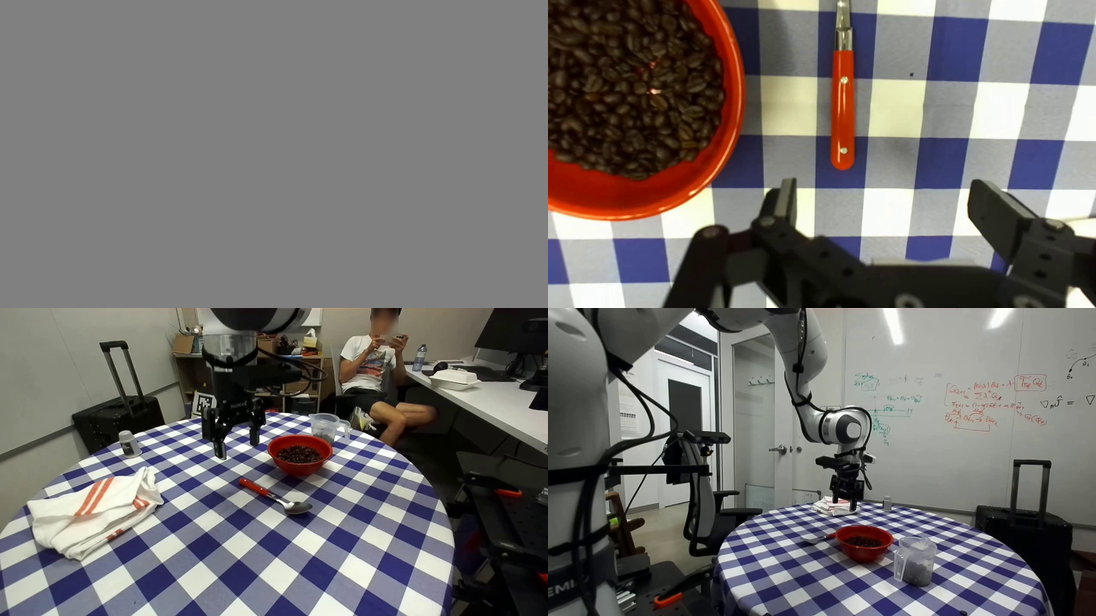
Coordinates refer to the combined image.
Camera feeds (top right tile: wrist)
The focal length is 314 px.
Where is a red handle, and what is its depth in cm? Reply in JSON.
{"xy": [843, 111], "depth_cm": 22.4}
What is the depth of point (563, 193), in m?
0.19
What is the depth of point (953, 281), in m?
0.09
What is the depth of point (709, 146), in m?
0.21
